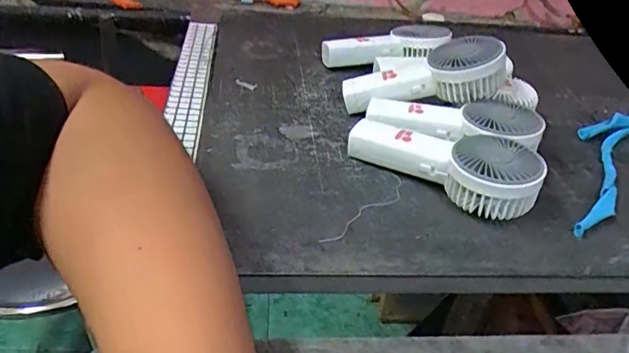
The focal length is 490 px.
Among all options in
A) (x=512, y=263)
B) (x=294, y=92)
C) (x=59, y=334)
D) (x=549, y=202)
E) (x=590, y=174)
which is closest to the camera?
(x=512, y=263)

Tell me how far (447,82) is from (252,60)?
0.638ft

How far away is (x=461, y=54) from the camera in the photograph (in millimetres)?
410

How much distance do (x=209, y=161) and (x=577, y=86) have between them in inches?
16.85

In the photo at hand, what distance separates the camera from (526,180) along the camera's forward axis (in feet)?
1.054

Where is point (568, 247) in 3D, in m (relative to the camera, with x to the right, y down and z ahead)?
(0.171, 0.048, 0.330)

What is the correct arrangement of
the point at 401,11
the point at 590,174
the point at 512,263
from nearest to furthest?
the point at 512,263
the point at 590,174
the point at 401,11

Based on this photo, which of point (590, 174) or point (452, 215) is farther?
point (590, 174)

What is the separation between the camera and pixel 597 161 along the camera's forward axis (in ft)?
1.395

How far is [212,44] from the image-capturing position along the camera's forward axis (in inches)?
20.50

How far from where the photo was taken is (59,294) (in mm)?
745

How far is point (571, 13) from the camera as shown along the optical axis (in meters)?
1.018

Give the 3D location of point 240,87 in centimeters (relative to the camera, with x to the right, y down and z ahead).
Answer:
(-7.0, -8.4, 46.2)

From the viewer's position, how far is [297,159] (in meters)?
0.378

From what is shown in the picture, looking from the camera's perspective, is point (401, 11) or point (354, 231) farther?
point (401, 11)

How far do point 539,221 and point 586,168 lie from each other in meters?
0.107

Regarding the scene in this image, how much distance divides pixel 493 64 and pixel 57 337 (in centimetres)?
118.3

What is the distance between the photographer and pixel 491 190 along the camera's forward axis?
12.73 inches

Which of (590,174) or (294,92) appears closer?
(590,174)

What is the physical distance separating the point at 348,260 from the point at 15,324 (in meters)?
1.171

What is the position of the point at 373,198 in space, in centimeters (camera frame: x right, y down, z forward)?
(4.2, 1.5, 34.9)

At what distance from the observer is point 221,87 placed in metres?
0.451

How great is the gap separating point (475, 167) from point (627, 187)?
15.6cm
